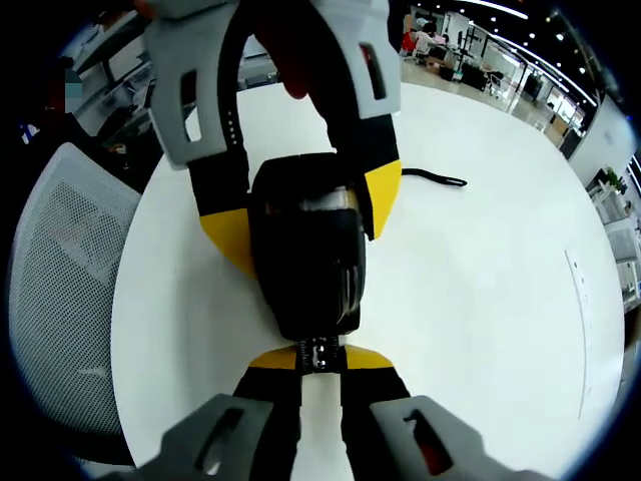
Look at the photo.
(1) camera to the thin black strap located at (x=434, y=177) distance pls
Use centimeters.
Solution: 18.7 cm
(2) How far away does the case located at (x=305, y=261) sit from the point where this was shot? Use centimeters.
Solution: 7.2 cm
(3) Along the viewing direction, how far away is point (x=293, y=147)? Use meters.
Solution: 0.212 m
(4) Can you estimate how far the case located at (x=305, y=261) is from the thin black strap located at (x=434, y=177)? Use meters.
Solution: 0.182 m
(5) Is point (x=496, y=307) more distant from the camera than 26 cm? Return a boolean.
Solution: false
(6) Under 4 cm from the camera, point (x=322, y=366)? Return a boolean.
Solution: false
